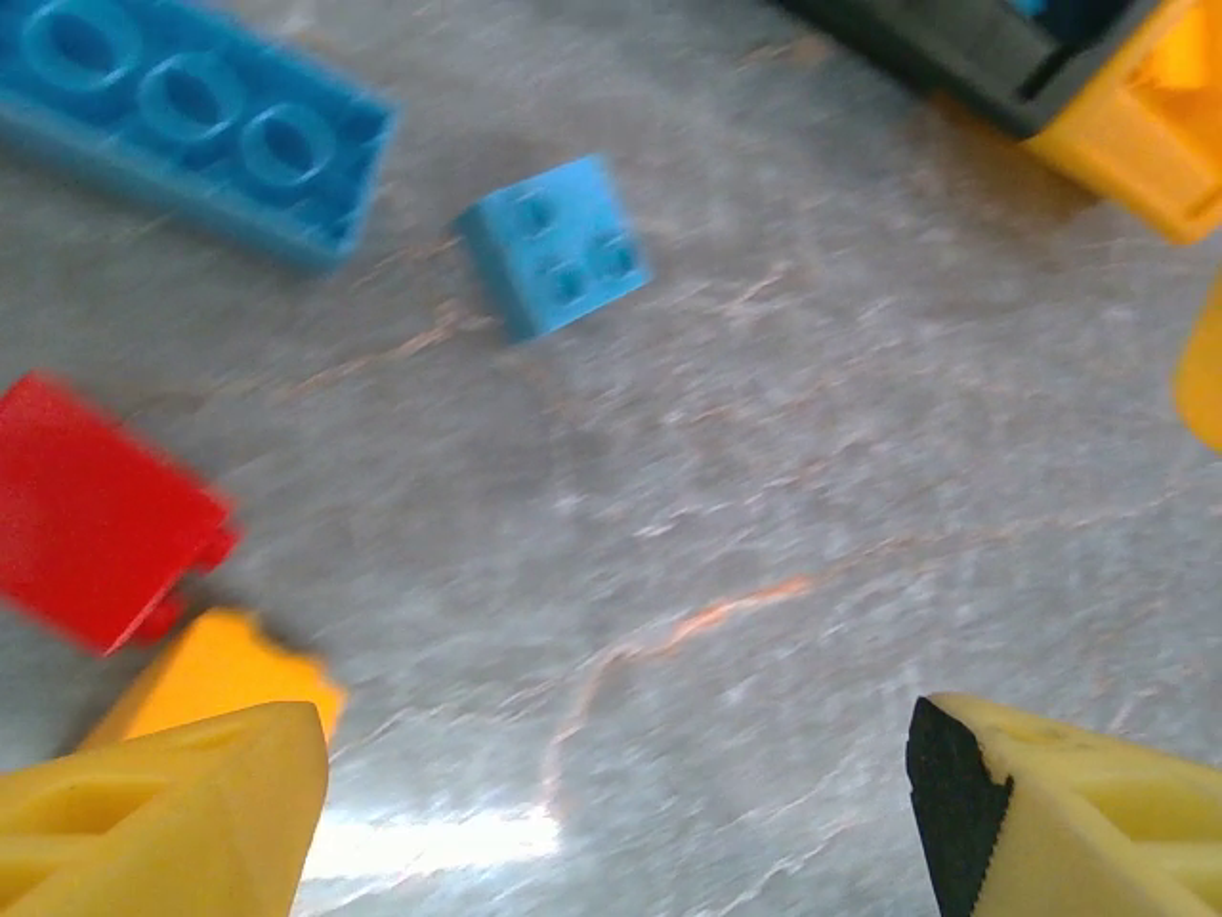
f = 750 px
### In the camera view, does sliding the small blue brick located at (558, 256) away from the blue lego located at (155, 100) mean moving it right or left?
Right

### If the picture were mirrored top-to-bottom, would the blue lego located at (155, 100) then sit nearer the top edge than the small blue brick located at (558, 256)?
No

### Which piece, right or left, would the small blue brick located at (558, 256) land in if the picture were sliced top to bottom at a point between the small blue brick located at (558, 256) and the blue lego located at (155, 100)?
Right

